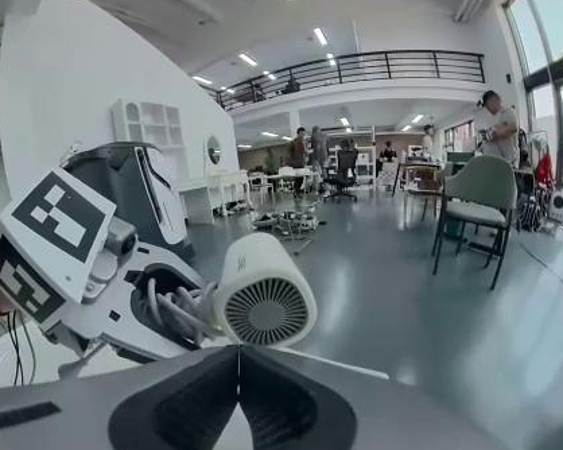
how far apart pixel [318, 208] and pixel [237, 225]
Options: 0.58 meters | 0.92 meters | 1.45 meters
1.45 meters
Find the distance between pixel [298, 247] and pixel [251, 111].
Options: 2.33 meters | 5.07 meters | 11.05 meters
5.07 meters
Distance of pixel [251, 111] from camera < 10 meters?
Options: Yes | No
Yes
